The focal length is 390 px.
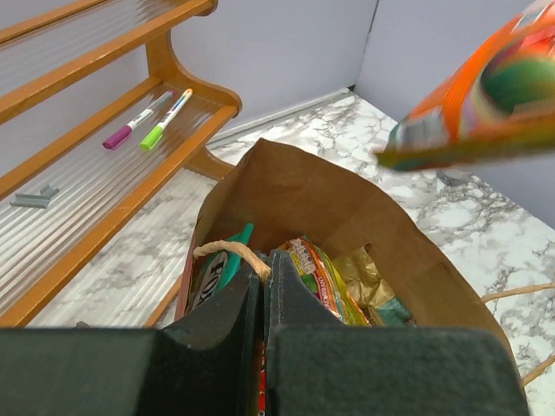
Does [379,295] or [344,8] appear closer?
[379,295]

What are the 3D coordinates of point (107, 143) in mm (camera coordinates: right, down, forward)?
(-199, -75, 462)

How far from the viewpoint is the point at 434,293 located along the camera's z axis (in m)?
0.327

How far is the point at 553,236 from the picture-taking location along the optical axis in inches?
26.67

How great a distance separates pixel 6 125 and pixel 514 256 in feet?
2.542

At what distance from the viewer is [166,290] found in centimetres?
51.9

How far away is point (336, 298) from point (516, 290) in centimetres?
37.8

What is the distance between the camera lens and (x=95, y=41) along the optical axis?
377mm

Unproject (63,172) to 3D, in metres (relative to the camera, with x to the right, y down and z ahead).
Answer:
(-0.234, -0.039, 0.433)

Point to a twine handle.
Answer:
(244,252)

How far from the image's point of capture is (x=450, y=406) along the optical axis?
0.029 metres

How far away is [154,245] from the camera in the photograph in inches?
22.24

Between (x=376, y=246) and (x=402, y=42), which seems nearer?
(x=376, y=246)

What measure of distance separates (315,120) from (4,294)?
2.106ft

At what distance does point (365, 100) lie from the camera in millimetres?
977

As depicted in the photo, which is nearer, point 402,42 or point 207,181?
point 207,181

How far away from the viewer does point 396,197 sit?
0.696m
